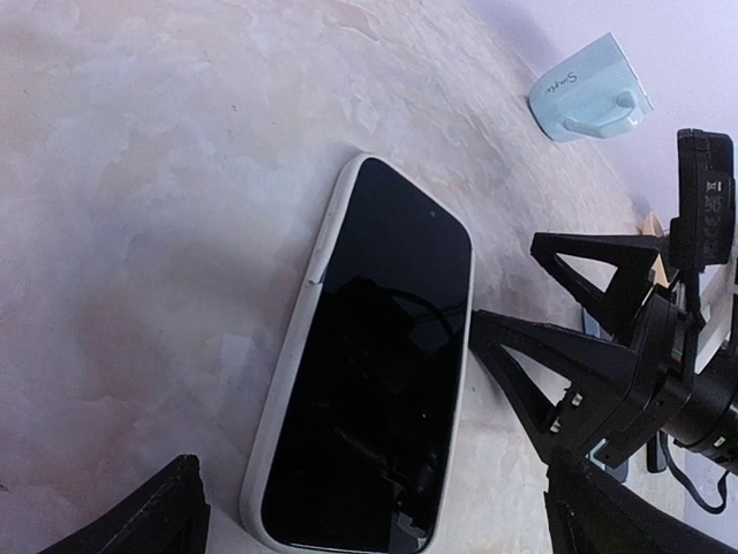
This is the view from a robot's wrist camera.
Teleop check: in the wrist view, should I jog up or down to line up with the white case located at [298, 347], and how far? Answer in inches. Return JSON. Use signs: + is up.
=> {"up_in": 0.5}
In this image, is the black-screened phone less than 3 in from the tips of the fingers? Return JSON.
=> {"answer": true}
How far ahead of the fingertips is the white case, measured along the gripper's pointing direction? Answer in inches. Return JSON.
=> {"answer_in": 1.5}
